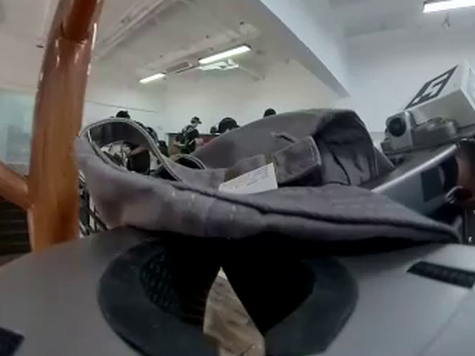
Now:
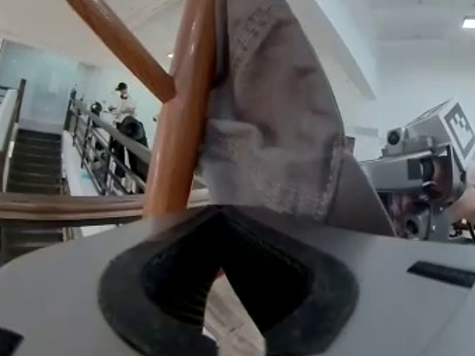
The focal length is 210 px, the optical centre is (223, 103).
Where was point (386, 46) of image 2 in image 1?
[352, 42]
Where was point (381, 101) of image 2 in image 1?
[356, 96]
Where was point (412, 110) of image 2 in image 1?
[388, 99]
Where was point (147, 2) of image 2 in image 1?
[112, 30]
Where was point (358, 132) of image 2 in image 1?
hidden
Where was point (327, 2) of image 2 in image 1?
[285, 9]
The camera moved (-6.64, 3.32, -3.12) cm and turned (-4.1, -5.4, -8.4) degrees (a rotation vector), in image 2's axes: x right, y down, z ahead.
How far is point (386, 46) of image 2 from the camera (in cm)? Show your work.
In image 1: (352, 42)
Lens distortion: too large to triangulate
Depth ~ 295.2 cm
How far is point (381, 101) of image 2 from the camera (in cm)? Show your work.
In image 1: (356, 96)
Lens distortion: too large to triangulate
Depth ~ 288.8 cm
